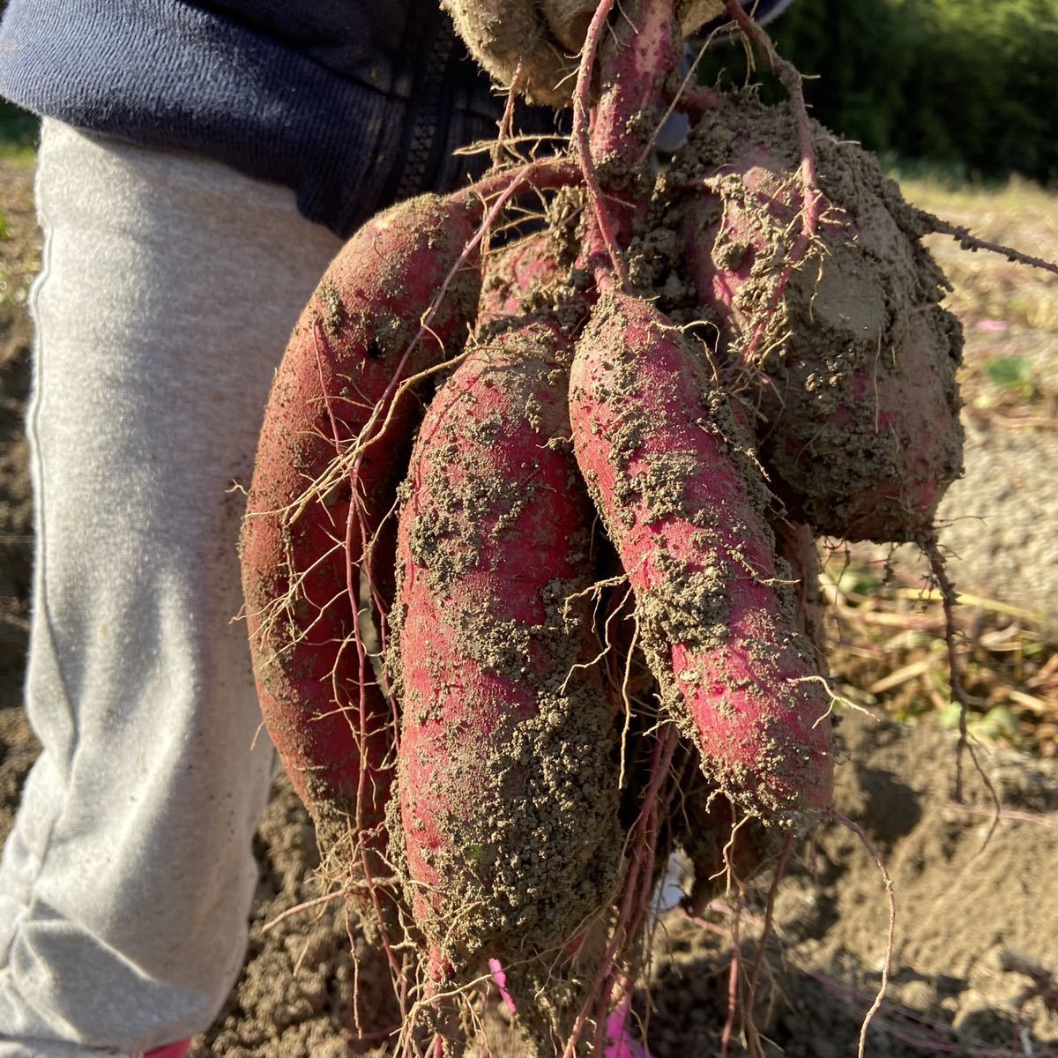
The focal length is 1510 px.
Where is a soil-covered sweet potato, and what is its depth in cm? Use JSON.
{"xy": [501, 666], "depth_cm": 39.3}
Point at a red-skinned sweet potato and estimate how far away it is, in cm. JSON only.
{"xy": [316, 523], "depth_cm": 43.4}
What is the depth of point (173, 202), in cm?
47.4
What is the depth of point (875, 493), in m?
0.408
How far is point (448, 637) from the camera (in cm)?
39.8
